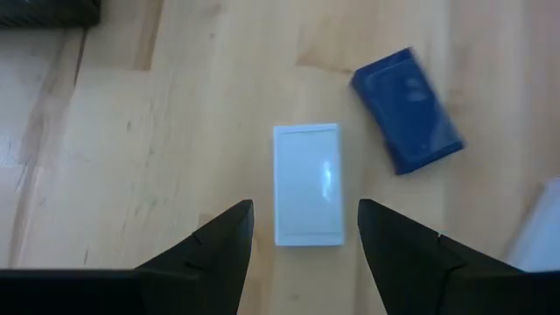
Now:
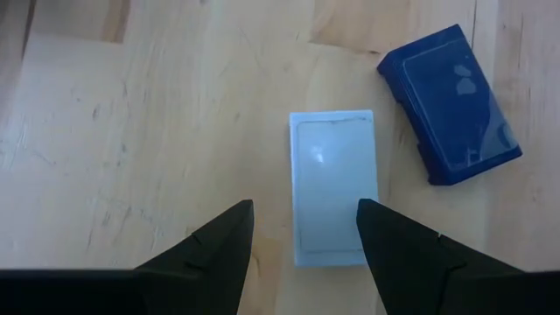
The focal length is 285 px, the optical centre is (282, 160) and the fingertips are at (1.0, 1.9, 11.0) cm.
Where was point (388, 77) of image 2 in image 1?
[359, 90]
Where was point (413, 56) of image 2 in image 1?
[375, 73]
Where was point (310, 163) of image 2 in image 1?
[288, 166]
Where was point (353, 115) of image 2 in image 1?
[322, 127]
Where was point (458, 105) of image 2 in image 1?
[411, 110]
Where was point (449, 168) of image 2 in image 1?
[406, 160]
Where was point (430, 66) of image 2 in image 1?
[388, 81]
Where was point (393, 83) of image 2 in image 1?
[362, 95]
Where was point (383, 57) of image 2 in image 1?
[353, 74]
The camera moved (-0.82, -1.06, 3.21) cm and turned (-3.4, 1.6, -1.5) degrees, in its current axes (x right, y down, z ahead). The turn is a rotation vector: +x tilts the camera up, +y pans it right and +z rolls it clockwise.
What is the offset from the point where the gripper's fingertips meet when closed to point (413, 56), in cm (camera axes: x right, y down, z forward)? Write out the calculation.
Same point in image 1: (375, 73)
Lens distortion: small
Corrected for the turn = (375, 73) rotated by (3.4, -1.6, 1.5) degrees = (371, 57)
Shift in x = 371 - 413 = -42 px
Pixels from centre = 371 - 282 = 89 px
Depth = (focal length × move right - pixels from centre × move ahead) / shift = (285 × (-0.82) - 89 × 3.21) / (-42) = (-233.7 - 285.69) / (-42) = -519.39 / (-42) = 12.4 cm
Right of the camera = (x - centre x) × depth / focal length = (413 - 282) × 12.4 / 285 = 5.7 cm
Down from the camera = (y - centre y) × depth / focal length = (56 - 160) × 12.4 / 285 = -4.5 cm
Offset = (right, down, depth) - fingertips = (5.7, -4.5, 12.4) - (1.0, 1.9, 11.0) = (4.7, -6.4, 1.4) cm
Is that point where the fingertips would close? no
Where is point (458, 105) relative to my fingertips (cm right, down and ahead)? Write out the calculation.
Same point in image 1: (411, 110)
Lens distortion: small
Corrected for the turn = (411, 110) rotated by (3.4, -1.6, 1.5) degrees = (404, 96)
Shift in x = 404 - 458 = -54 px
Pixels from centre = 404 - 282 = 122 px
Depth = (focal length × move right - pixels from centre × move ahead) / shift = (285 × (-0.82) - 122 × 3.21) / (-54) = (-233.7 - 391.62) / (-54) = -625.32 / (-54) = 11.6 cm
Right of the camera = (x - centre x) × depth / focal length = (458 - 282) × 11.6 / 285 = 7.2 cm
Down from the camera = (y - centre y) × depth / focal length = (105 - 160) × 11.6 / 285 = -2.2 cm
Offset = (right, down, depth) - fingertips = (7.2, -2.2, 11.6) - (1.0, 1.9, 11.0) = (6.2, -4.1, 0.6) cm
Is that point where the fingertips would close? no
